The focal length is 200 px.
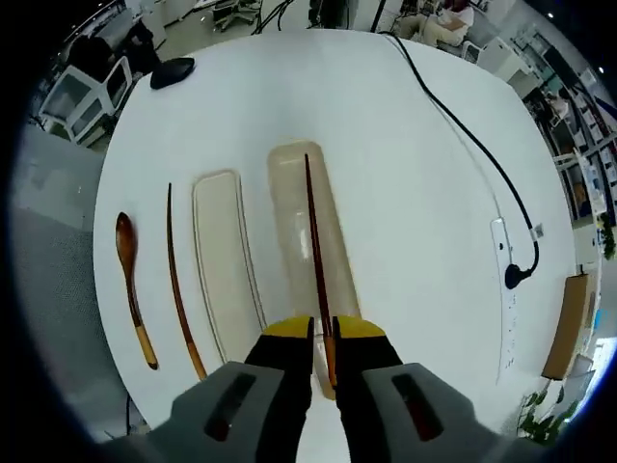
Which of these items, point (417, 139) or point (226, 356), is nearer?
point (226, 356)

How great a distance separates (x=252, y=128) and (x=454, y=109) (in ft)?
1.08

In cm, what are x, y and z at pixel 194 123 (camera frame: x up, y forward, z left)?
(13.3, 20.6, 16.2)

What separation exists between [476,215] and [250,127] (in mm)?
305

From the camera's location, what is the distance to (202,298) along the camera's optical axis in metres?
0.17

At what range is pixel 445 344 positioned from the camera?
0.17m

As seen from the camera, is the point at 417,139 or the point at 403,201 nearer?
the point at 403,201

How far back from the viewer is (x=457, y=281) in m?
0.19

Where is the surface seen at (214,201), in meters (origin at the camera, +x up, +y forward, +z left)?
(0.025, 0.186, 0.105)

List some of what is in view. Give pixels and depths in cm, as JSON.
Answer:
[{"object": "chopstick", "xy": [317, 253], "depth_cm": 18.3}]

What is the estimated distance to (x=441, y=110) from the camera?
246 millimetres

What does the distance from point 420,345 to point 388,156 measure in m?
0.21

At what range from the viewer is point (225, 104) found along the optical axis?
215mm

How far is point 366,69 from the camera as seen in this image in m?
0.25

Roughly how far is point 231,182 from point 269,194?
43mm

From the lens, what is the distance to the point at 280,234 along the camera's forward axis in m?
0.18

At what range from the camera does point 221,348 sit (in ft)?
0.51
